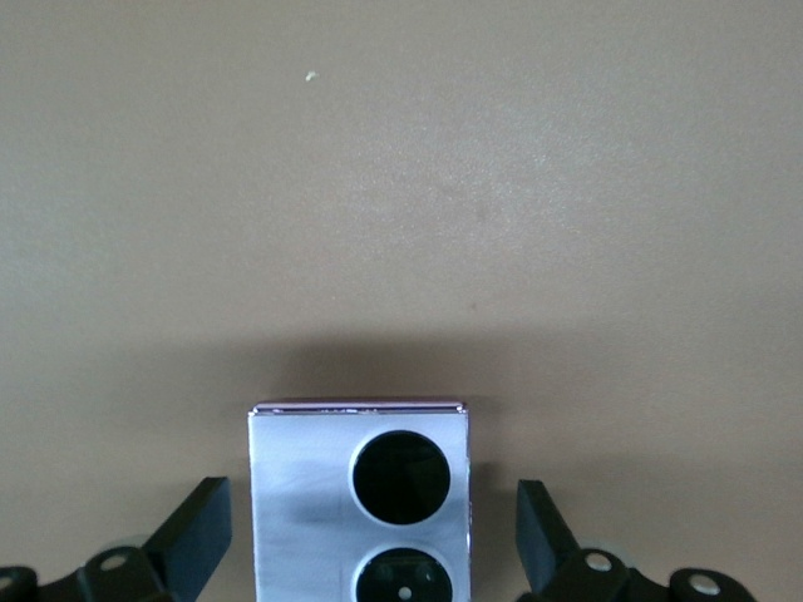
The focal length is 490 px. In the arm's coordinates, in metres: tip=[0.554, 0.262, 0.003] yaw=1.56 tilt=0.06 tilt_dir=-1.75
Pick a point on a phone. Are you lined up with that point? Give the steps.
Phone: pixel (360, 504)
Going straight down, the gripper lands at: (374, 490)
Gap right in the image: about -0.005 m
Gap up in the image: about -0.004 m
Image right, in the arm's axes = (cos(yaw), sin(yaw)) = (cos(1.56), sin(1.56)) = (0.011, 1.000)
Image up, in the arm's axes = (-sin(yaw), cos(yaw)) = (-1.000, 0.011)
Move = gap right * image right + gap up * image up = -0.005 * (0.011, 1.000) + (-0.004) * (-1.000, 0.011) = (0.004, -0.005) m
Target = tip + move = (0.554, 0.262) + (0.004, -0.005) = (0.558, 0.257) m
Length of the move = sqrt(0.004^2 + (-0.005)^2) = 0.006 m
Lined up (within 0.02 m)? 0.006 < 0.02, so yes
